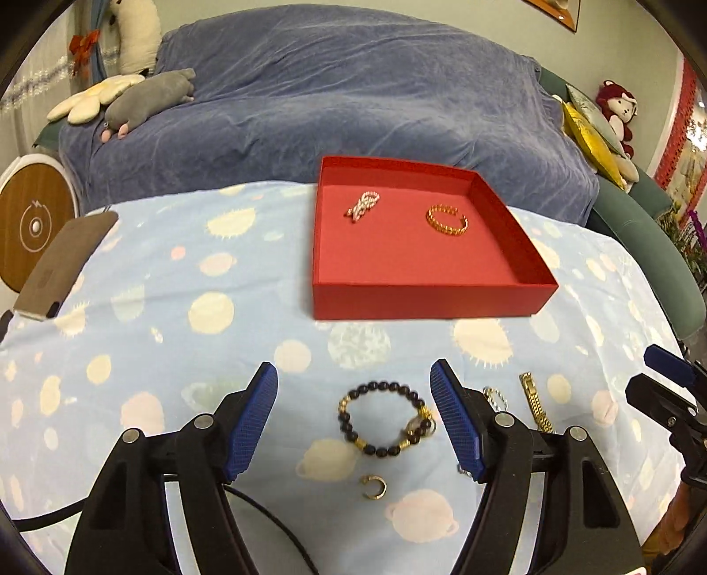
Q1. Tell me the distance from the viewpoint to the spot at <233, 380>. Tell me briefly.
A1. 0.188m, roughly.

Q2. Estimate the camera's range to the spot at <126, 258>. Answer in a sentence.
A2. The spot at <126, 258> sits about 0.247m away.

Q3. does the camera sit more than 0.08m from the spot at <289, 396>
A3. Yes

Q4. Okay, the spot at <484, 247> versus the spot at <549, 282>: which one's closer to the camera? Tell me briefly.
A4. the spot at <549, 282>

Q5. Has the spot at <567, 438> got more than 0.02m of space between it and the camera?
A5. Yes

